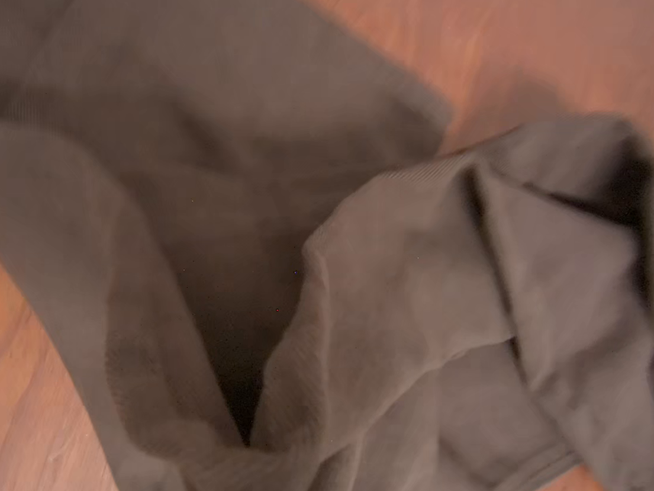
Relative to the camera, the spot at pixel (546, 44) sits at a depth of 32.7 cm.
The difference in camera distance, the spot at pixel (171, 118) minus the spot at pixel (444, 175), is -5.0 cm.
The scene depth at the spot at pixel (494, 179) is 26.9 cm.
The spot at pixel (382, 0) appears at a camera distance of 27.4 cm.
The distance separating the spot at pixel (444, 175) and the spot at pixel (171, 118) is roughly 16.5 cm.
